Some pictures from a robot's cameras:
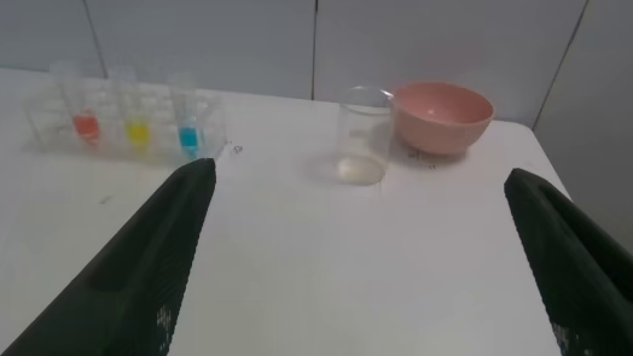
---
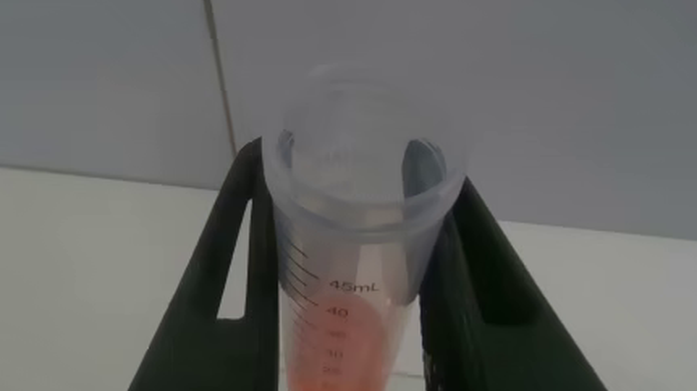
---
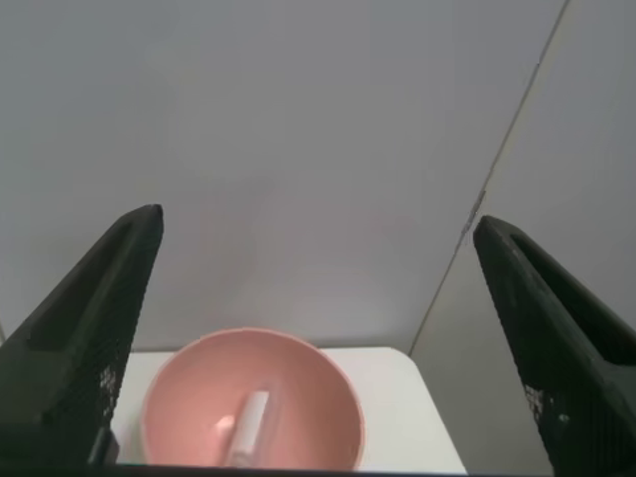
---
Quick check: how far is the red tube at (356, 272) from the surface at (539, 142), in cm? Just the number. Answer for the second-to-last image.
29.7
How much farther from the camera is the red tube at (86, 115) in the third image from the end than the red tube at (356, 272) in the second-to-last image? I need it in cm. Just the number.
44.4
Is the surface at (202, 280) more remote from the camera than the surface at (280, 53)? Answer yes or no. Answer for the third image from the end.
no
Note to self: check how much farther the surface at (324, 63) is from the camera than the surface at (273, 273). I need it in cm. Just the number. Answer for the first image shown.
28.2
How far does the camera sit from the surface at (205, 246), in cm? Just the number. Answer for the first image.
42.2
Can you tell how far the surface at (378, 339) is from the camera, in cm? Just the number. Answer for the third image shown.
45.9
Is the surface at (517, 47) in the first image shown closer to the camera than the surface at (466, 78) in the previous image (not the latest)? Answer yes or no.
no
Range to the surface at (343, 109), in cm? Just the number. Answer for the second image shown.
11.6
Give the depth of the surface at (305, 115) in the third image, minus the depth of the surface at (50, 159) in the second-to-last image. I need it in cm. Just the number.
-13.7
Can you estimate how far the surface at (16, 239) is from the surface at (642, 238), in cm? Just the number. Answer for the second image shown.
47.3
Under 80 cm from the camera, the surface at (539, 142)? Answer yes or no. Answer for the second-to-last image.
yes
